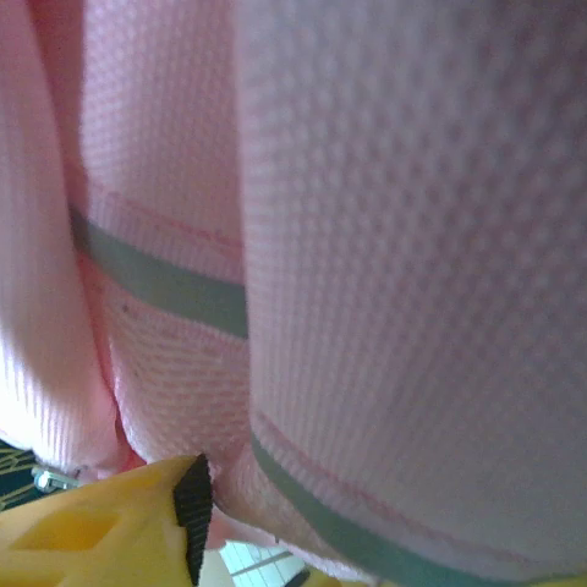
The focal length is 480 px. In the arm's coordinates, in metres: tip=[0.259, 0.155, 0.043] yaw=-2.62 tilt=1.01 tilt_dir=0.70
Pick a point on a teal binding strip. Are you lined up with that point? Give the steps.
Teal binding strip: pixel (367, 549)
Where the gripper would land, going straight down: (338, 476)
Gap right in the image ~ 0.018 m
Gap up in the image ~ 0.008 m, ignoring height (the point only appears below the landing spot because of the viewpoint)
Image right, in the arm's axes = (cos(yaw), sin(yaw)) = (cos(-2.62), sin(-2.62)) = (-0.867, -0.498)
Image up, in the arm's axes = (-sin(yaw), cos(yaw)) = (0.498, -0.867)
Move = gap right * image right + gap up * image up = 0.018 * (-0.867, -0.498) + 0.008 * (0.498, -0.867) = (-0.012, -0.016) m
Target = tip + move = (0.259, 0.155) + (-0.012, -0.016) = (0.247, 0.139) m
Length of the move = sqrt((-0.012)**2 + (-0.016)**2) = 0.02000 m
Lined up (within 0.02 m)? 0.02000 >= 0.02, so no
